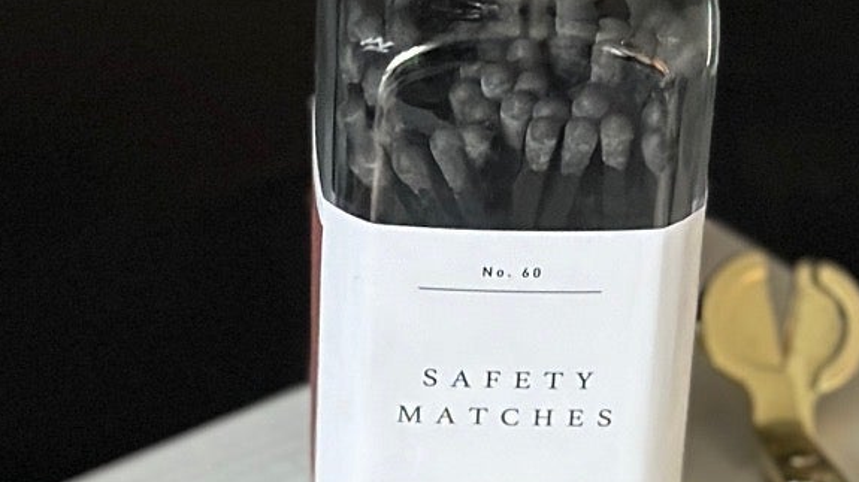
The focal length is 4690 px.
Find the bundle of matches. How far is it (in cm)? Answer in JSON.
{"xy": [514, 111], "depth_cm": 64.2}
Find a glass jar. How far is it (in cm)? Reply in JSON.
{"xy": [511, 199], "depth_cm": 65.0}
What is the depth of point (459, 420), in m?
0.665
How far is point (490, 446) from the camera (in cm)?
66.8
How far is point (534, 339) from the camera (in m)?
0.658
